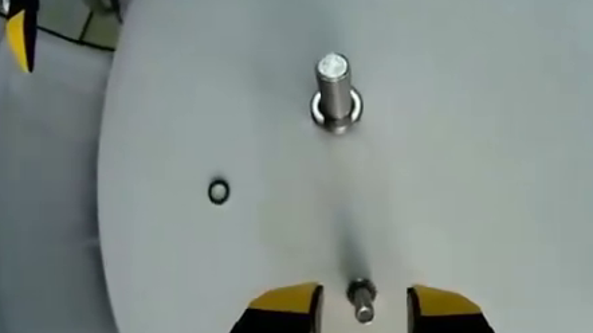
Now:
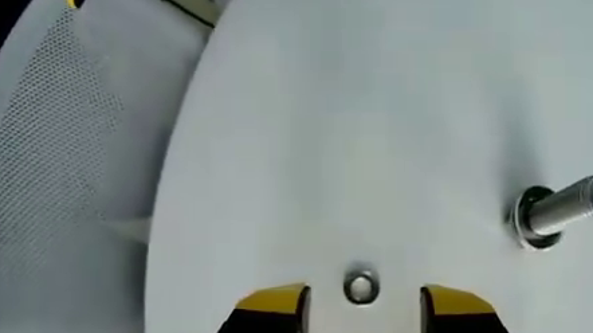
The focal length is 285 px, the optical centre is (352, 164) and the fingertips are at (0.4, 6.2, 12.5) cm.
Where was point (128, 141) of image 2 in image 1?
[67, 161]
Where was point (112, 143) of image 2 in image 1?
[57, 166]
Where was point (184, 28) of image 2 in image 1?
[93, 62]
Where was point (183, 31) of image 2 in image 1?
[93, 64]
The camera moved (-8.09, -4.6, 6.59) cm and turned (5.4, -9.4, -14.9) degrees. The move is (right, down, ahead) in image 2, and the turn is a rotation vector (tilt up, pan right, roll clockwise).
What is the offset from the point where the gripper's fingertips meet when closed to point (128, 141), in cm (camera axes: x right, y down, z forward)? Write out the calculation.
Match in image 1: (67, 161)
Lens distortion: too large to triangulate
Estimated depth ≈ 17.2 cm
Right of the camera ≈ -17.6 cm
Down from the camera ≈ -1.8 cm
From the fingertips = (right, down, depth) - fingertips = (-17.6, -1.8, 17.2) - (0.4, 6.2, 12.5) = (-18.0, -8.0, 4.7) cm
Between the fingers? no
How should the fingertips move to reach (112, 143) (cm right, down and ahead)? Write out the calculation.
Match in image 1: (57, 166)
Lens distortion: too large to triangulate
Estimated depth ≈ 16.1 cm
Right of the camera ≈ -18.6 cm
Down from the camera ≈ -1.6 cm
From the fingertips = (right, down, depth) - fingertips = (-18.6, -1.6, 16.1) - (0.4, 6.2, 12.5) = (-19.0, -7.8, 3.6) cm
Between the fingers? no
